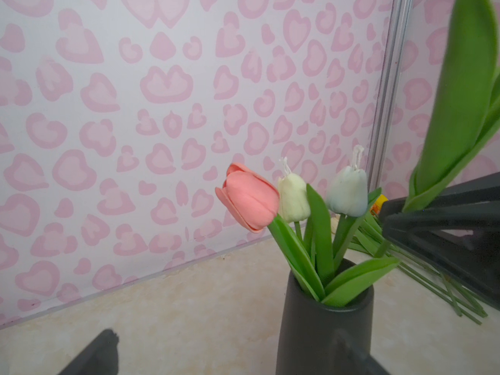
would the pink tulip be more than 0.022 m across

Yes

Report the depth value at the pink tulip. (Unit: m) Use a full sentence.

The camera is separated from the pink tulip by 0.166 m.

